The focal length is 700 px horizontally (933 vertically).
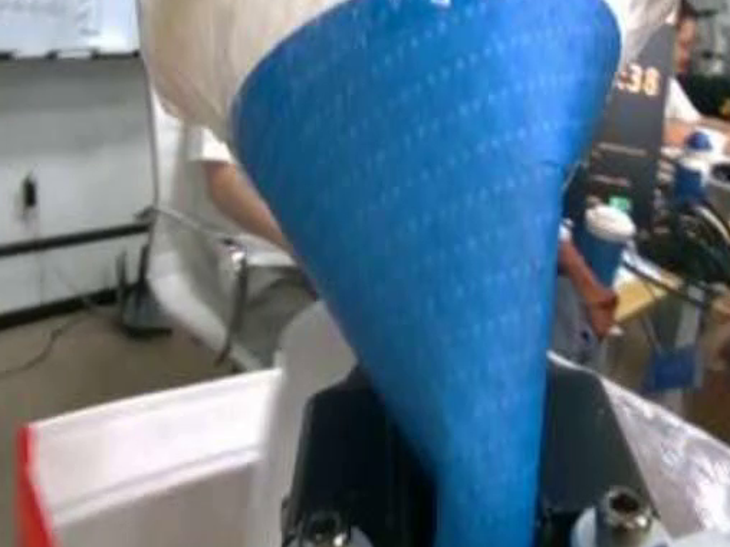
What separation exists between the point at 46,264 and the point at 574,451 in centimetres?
280.1

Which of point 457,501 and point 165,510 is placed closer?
point 457,501

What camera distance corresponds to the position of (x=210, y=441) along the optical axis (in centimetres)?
32.9

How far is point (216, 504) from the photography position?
12.89 inches

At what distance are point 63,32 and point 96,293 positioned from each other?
823mm

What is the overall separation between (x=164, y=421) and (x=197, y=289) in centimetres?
156.1

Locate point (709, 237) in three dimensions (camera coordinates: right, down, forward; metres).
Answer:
(0.760, -0.059, 1.523)

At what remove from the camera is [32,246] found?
2.58m

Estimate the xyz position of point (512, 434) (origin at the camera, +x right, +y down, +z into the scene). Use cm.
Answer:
(2.1, 1.7, 9.9)

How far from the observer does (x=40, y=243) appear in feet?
8.53

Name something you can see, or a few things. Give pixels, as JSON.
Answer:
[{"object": "cup", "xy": [443, 227]}]

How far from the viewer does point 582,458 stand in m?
0.11

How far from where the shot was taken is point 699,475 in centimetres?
26.4

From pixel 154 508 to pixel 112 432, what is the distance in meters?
0.03

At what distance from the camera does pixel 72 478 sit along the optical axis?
0.29 metres

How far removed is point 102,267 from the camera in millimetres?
2783
